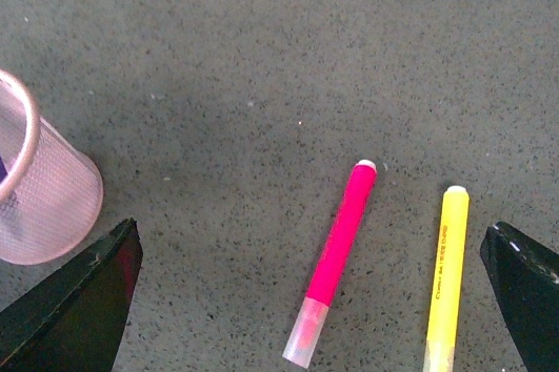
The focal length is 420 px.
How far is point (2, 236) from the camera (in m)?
0.21
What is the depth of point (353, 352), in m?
0.24
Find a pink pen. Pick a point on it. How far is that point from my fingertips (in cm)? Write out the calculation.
Where the fingertips would meet: at (302, 233), depth ≈ 10.0 cm
Pink pen: at (301, 345), depth ≈ 23.2 cm
Forward = object depth − fingertip depth = 23.2 − 10.0 = 13.2 cm
Right of the fingertips ≈ 1.0 cm
Down from the fingertips ≈ 9.2 cm
Total distance = √(forward² + right² + down²) = √(13.2² + 1.0² + 9.2²) = 16.1 cm
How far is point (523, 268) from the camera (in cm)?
8.4
